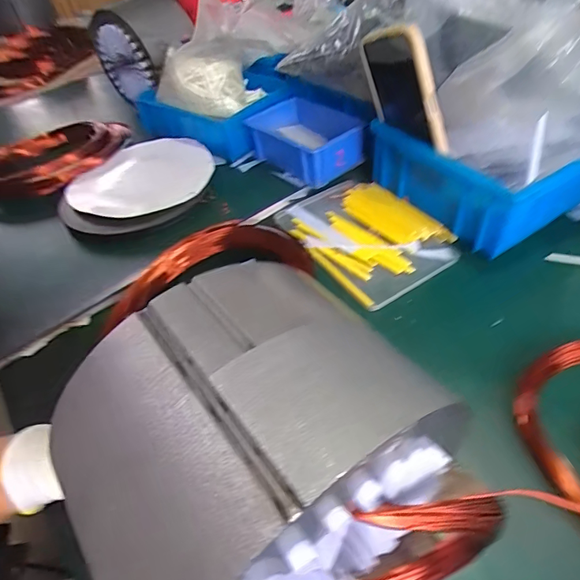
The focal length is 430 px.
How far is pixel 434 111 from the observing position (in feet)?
1.35

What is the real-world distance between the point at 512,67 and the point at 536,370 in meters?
0.27

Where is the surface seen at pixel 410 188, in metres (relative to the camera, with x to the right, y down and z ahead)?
(0.140, -0.118, 0.495)

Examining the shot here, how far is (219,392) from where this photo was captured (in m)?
0.14

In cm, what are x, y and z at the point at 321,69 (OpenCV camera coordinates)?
(3.9, -27.7, 53.9)

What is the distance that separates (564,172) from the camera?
0.39 m

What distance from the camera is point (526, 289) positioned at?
1.341 ft

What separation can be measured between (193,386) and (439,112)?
1.272 feet

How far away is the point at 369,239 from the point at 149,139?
39.2 centimetres

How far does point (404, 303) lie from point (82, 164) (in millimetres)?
508

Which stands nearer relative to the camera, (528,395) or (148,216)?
(528,395)

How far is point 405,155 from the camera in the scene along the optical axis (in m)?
0.46

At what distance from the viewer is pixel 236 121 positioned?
0.58 meters

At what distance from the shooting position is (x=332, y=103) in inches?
22.33

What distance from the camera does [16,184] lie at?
60.5 centimetres

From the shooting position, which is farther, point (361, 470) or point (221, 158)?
point (221, 158)

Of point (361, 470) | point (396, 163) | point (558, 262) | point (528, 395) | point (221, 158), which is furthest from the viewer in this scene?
point (221, 158)

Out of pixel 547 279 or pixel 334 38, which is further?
pixel 334 38

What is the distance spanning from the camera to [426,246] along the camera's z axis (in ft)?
1.49

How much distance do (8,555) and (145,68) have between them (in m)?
0.69

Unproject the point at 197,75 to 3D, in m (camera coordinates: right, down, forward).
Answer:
(-0.130, -0.304, 0.611)

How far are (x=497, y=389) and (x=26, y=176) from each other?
638 millimetres

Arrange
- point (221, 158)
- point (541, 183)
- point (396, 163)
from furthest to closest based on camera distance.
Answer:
point (221, 158), point (396, 163), point (541, 183)
